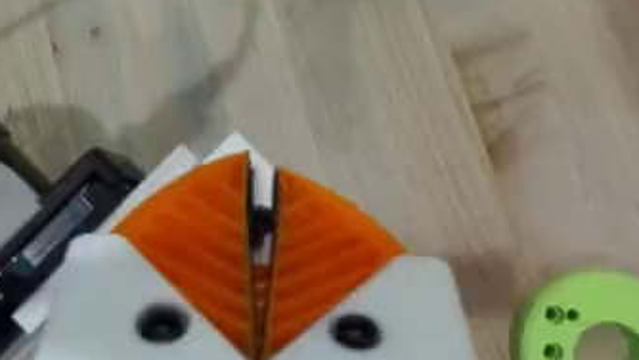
* **the surface at (x=347, y=29) range from camera:** 0.419 metres
* **the bright green round disc near (x=607, y=359) range from camera:** 0.402 metres
* **the surface at (x=469, y=156) range from camera:** 0.414 metres
* **the surface at (x=534, y=117) range from camera:** 0.417 metres
